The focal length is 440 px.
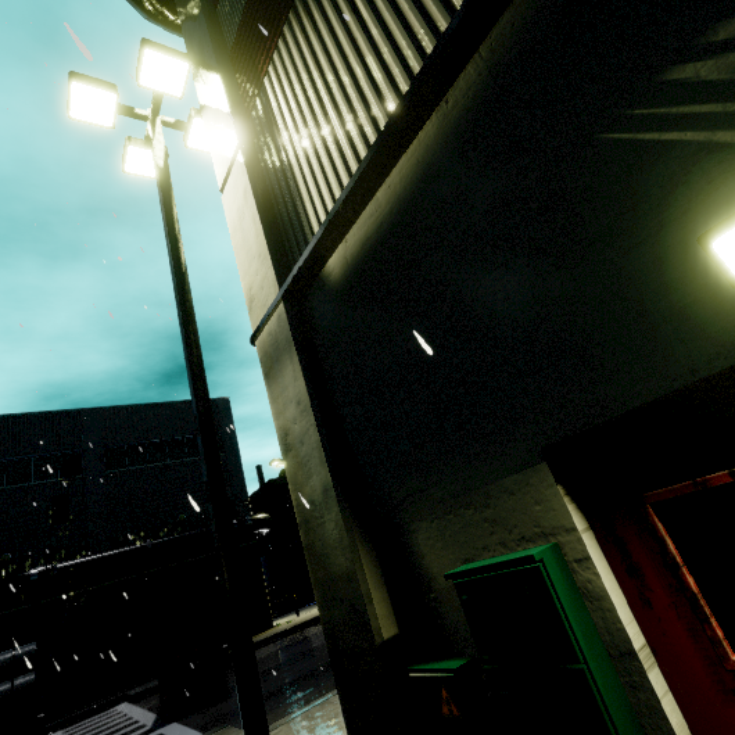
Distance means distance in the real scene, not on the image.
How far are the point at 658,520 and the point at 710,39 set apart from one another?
7.36 ft

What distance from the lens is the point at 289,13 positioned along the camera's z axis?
16.4 feet

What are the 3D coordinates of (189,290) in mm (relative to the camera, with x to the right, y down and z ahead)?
(-2490, -1081, 6157)

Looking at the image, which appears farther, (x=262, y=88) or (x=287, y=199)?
(x=262, y=88)

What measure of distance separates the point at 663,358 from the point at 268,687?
14.8 m

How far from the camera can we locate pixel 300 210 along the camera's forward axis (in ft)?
16.2

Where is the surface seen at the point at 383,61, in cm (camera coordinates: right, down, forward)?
(13, -261, 366)

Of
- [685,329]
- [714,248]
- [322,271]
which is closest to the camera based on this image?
[714,248]

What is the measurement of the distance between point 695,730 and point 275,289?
466 cm

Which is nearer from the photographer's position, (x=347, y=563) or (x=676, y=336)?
(x=676, y=336)

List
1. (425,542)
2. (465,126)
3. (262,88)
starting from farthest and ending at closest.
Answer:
1. (262,88)
2. (425,542)
3. (465,126)

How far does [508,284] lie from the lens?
2.77 meters

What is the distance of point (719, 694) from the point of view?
6.90 ft

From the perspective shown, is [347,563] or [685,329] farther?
[347,563]

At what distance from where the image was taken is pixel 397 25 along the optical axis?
11.5ft

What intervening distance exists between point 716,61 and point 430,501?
3007 millimetres

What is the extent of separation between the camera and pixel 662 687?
2253 millimetres

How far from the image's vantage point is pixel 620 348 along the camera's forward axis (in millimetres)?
2249

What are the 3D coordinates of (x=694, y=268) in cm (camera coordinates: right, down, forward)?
(147, -45, 197)

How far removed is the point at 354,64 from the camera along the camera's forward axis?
399 cm

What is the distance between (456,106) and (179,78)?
606cm

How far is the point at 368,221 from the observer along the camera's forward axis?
3918 millimetres

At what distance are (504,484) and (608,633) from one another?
89 centimetres
